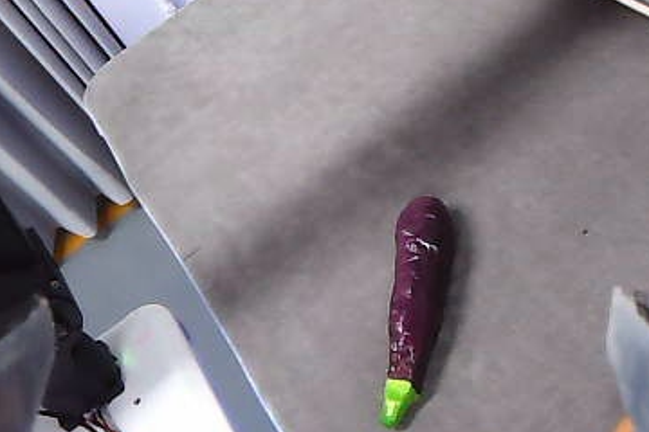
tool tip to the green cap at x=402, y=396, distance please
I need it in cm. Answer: 2.8 centimeters
